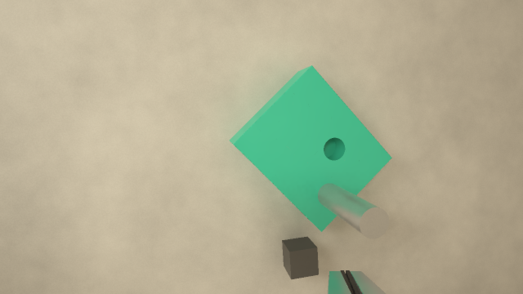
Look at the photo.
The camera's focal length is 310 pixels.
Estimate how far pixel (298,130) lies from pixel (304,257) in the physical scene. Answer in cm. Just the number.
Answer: 10.2
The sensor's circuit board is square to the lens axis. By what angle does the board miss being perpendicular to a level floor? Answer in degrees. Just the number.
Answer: 77
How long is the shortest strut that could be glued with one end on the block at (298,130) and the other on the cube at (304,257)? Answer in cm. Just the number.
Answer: 1.6
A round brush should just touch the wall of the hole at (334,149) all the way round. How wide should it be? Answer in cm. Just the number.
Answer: 1.7
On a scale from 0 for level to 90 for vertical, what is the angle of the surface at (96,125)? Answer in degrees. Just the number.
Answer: 0
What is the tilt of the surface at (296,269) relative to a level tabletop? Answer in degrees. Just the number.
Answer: 0
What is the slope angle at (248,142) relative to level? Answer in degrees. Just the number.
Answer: 0
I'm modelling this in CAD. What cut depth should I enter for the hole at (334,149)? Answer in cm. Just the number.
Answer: 1.7
